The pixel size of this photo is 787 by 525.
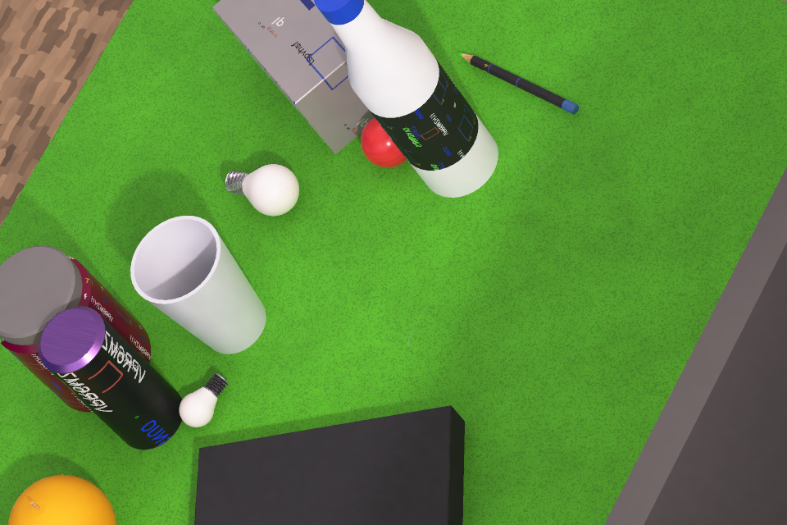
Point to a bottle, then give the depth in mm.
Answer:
[413, 99], 2257 mm

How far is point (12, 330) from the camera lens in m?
2.305

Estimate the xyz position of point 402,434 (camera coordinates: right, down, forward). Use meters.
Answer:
(0.007, 0.120, 2.246)

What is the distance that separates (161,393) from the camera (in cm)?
233.1

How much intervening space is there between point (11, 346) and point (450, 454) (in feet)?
1.108

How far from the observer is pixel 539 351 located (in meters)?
2.267

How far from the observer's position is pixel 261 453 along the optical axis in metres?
2.285

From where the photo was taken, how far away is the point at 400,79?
224.2 cm

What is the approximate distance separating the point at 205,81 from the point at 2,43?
1.096 metres

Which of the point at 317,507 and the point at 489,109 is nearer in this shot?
the point at 317,507

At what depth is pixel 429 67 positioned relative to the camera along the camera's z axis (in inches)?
88.93

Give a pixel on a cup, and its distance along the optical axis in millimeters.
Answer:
[198,284], 2375 millimeters

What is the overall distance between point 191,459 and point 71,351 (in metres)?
0.140

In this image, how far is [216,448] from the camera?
230.3 centimetres

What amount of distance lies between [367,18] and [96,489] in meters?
0.395

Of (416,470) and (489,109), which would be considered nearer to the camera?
(416,470)

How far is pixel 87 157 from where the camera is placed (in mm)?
2522

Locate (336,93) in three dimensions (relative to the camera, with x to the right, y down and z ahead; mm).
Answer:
(-42, -125, 2382)
